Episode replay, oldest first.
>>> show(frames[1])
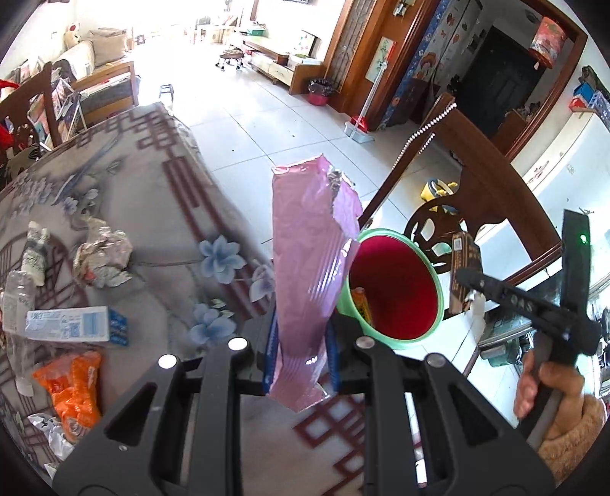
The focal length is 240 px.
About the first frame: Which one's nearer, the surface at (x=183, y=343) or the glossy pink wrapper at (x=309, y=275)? The glossy pink wrapper at (x=309, y=275), I think.
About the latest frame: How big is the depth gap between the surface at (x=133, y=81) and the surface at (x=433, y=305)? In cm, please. Around 70.3 cm deeper.
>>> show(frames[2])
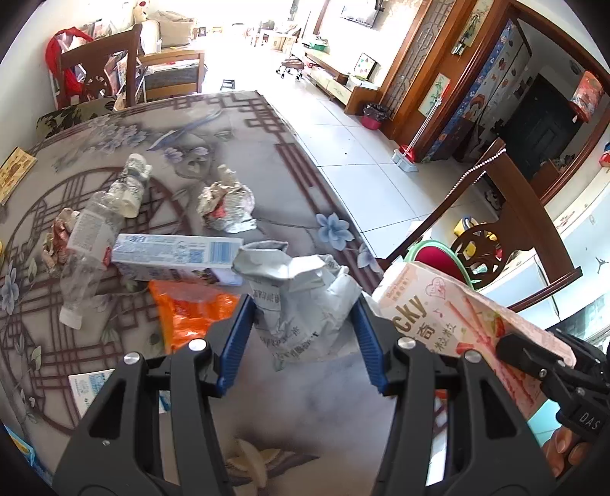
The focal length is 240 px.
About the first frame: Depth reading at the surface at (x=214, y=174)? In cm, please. Depth: 132.6 cm.
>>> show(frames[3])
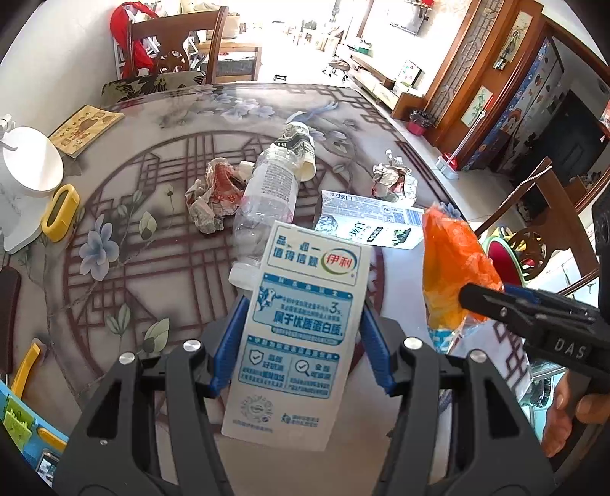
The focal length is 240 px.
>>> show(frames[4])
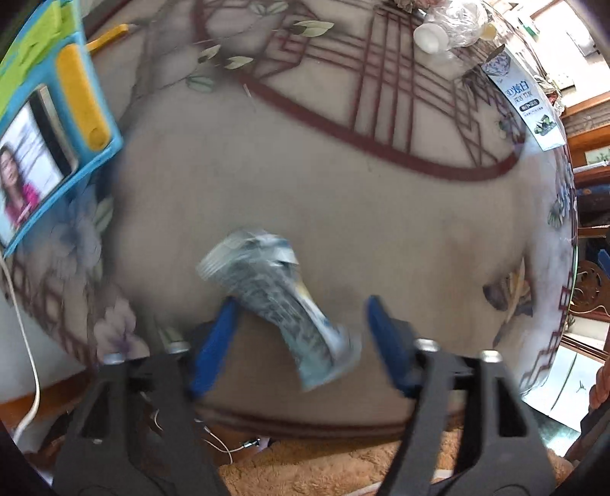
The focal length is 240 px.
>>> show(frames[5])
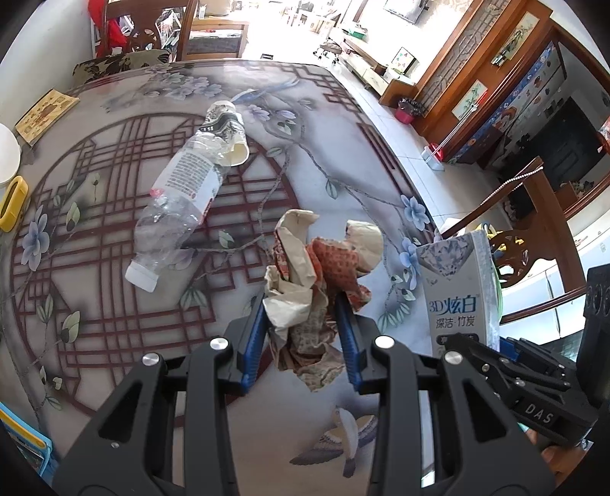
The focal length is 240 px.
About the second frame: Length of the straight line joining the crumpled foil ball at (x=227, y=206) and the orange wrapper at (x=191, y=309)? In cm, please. That's roughly 11.9 cm.
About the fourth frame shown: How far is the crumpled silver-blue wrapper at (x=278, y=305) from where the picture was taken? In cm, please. Maybe 10.8 cm.
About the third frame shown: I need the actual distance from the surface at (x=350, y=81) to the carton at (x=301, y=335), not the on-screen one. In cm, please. It's about 353.5 cm.
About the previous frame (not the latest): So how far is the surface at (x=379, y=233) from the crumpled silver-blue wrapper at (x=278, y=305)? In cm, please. It's about 7.4 cm.
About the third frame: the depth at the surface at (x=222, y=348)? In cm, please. I'd estimate 7.5 cm.
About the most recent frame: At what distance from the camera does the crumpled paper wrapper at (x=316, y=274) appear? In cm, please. About 10.1 cm from the camera.
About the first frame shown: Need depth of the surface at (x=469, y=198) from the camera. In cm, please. I'd estimate 40.1 cm.
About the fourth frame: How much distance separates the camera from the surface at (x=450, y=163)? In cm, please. About 14.7 cm from the camera.
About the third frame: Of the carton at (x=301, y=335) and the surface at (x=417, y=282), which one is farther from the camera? The surface at (x=417, y=282) is farther.
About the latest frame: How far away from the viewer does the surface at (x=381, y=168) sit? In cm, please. Somewhere near 36.7 cm.
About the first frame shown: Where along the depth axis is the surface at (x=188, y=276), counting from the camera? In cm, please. 25.2 cm.
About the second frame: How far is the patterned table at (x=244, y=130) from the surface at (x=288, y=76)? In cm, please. Best guess: 297.2 cm.
